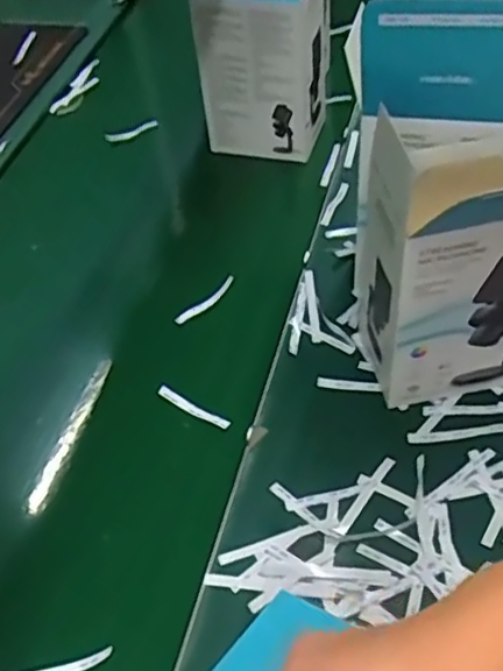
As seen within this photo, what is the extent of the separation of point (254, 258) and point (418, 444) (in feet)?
2.01

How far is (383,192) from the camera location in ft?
2.14

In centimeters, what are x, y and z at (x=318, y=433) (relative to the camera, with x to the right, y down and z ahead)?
(7.0, 10.2, 74.9)

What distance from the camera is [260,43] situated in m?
0.96

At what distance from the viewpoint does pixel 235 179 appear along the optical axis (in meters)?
1.22

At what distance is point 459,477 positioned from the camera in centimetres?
70.1

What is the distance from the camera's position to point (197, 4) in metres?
0.95

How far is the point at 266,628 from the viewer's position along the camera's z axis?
0.38 m

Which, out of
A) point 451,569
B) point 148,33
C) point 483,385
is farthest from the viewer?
point 148,33

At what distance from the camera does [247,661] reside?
36.9 cm

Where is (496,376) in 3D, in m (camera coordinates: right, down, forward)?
(0.258, 0.044, 0.761)

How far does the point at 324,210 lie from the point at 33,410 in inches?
18.25

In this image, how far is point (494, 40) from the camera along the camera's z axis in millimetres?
611

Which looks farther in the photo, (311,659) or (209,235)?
(209,235)

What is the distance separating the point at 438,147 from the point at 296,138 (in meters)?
0.40

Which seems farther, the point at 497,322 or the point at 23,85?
the point at 23,85

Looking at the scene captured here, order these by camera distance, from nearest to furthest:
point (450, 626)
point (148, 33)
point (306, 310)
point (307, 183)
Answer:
point (450, 626)
point (306, 310)
point (307, 183)
point (148, 33)

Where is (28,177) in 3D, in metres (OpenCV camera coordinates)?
(-0.341, -0.240, 1.143)

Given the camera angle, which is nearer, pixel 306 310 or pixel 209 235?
pixel 306 310

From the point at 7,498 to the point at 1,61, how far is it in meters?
0.82

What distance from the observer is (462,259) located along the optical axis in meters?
0.63

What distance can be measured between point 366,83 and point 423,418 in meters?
0.33

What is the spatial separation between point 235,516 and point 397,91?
1.401ft
